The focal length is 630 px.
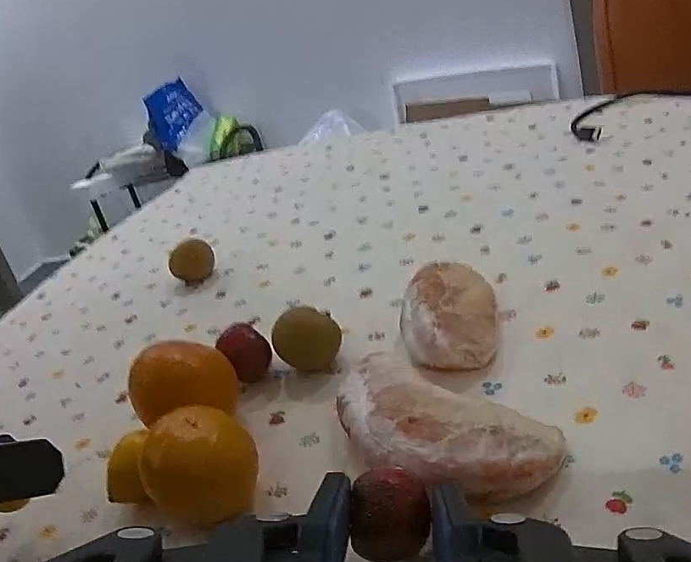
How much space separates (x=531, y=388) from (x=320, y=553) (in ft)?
0.44

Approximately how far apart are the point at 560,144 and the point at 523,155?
0.03m

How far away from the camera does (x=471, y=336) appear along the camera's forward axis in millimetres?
230

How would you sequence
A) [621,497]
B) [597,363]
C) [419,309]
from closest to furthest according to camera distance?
[621,497] < [597,363] < [419,309]

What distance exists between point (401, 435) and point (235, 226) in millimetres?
288

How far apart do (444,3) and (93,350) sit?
154.1cm

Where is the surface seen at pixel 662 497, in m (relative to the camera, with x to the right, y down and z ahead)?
(0.088, 0.059, 0.152)

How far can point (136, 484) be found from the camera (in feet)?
0.67

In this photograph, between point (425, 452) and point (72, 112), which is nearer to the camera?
point (425, 452)

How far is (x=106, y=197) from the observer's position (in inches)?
85.89

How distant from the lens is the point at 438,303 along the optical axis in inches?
9.50

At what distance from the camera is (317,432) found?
0.22m

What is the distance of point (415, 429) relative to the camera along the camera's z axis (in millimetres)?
181

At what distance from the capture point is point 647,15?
0.51 metres

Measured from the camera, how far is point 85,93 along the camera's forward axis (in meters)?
2.15

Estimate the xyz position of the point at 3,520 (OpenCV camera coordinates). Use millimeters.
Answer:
(-145, 95, 223)

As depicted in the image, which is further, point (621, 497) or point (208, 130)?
point (208, 130)
